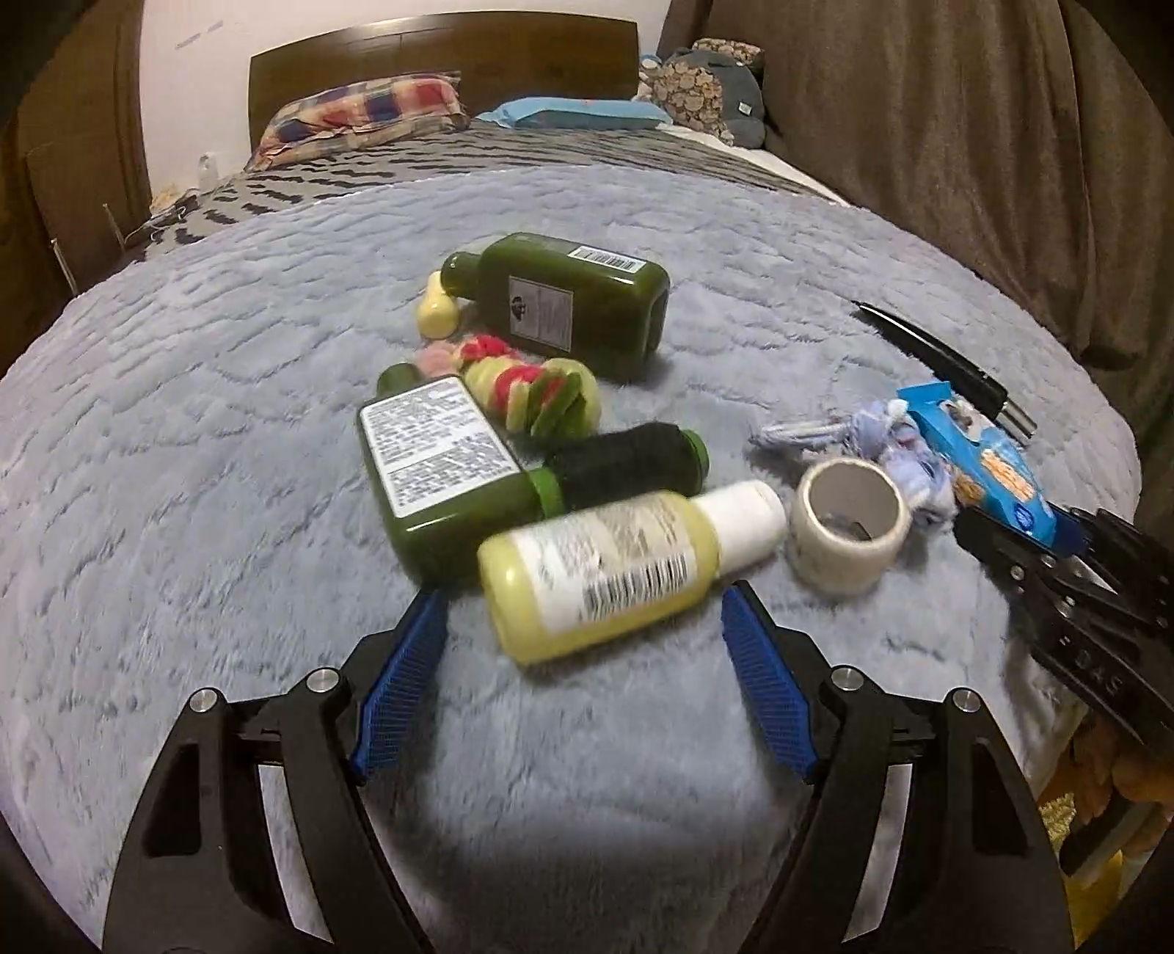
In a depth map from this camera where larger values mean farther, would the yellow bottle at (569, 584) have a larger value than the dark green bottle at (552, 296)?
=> No
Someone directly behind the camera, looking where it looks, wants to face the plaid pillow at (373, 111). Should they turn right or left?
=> Left
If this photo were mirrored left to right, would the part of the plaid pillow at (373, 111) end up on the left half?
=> No
